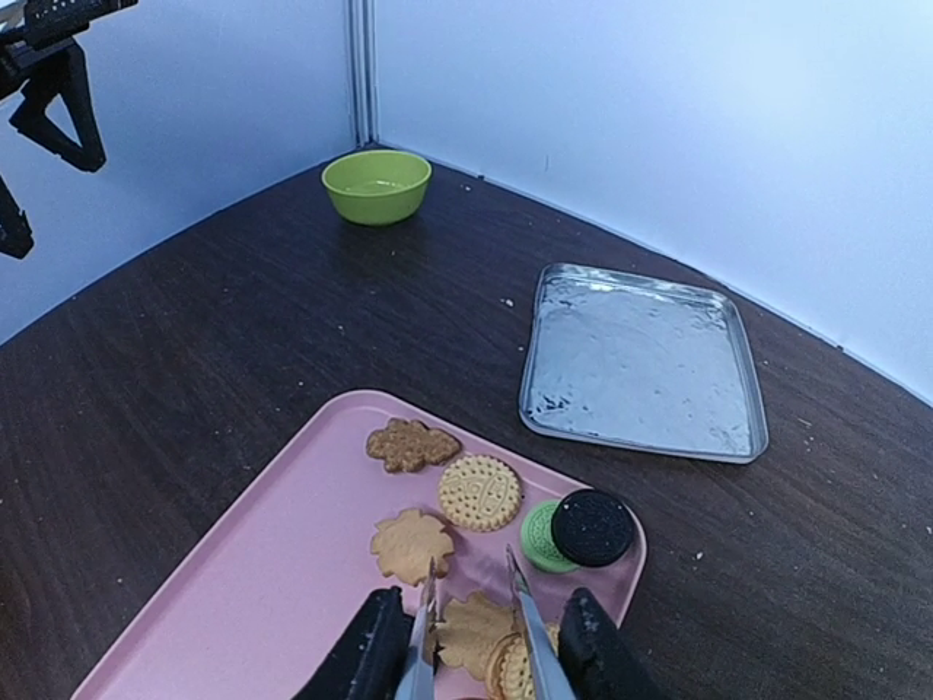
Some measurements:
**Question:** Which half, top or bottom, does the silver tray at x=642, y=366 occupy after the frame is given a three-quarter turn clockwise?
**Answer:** Top

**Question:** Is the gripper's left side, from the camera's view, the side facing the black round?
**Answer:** No

